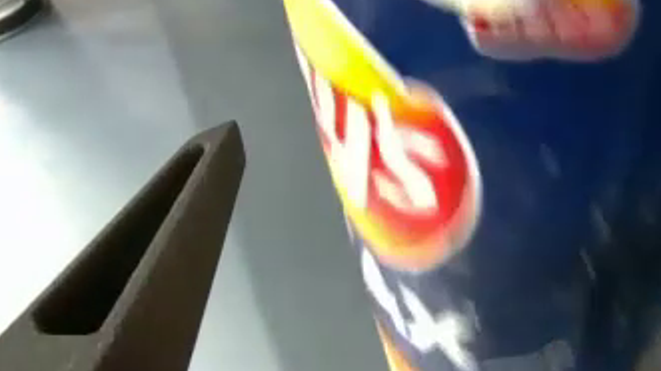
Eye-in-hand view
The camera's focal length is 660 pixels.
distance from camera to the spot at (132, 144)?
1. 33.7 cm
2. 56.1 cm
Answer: 1.
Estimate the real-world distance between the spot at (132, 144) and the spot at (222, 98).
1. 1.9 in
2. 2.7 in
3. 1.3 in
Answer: 1.
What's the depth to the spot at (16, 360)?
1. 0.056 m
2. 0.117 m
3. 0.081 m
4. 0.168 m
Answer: 3.
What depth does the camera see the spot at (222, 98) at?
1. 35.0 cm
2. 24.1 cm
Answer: 1.
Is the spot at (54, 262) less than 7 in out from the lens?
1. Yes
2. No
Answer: 2.
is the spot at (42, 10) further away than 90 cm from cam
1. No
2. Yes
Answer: 1.
